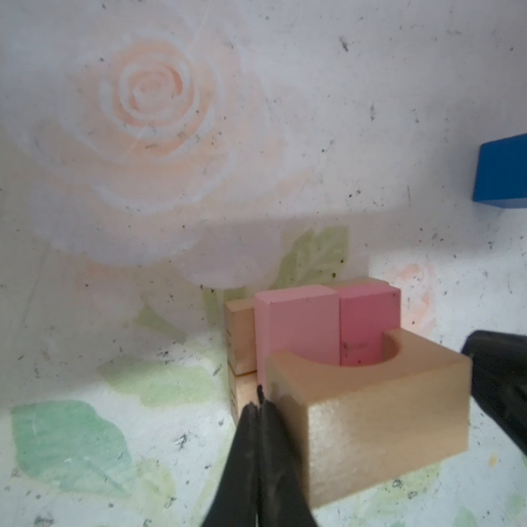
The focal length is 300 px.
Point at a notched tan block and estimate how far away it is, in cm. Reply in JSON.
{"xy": [377, 421], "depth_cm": 8.2}
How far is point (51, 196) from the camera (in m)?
0.103
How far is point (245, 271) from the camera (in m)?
0.128
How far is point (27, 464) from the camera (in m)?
0.109
